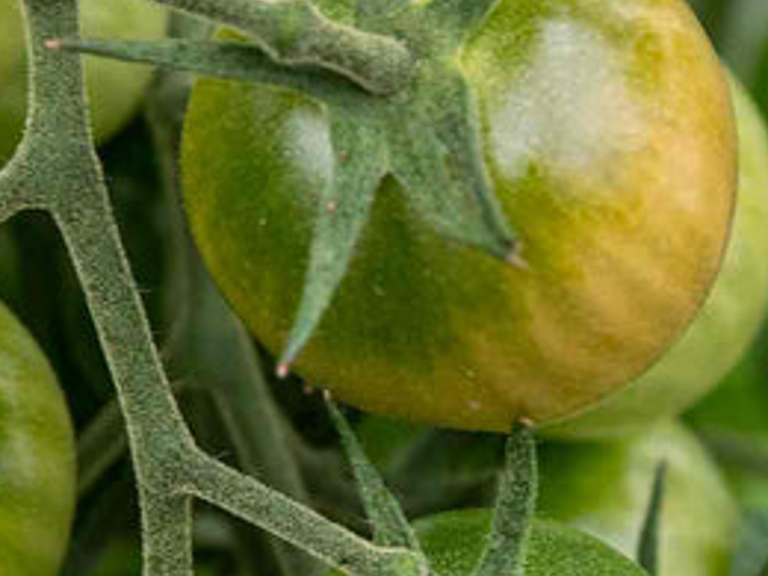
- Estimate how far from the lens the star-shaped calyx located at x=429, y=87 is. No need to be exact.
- About 0.27 meters.
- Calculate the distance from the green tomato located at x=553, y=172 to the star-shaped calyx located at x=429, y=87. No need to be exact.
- Roughly 0.01 meters.
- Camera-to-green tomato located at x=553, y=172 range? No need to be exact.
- 0.28 meters, roughly.
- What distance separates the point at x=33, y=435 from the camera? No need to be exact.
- The depth is 0.31 meters.
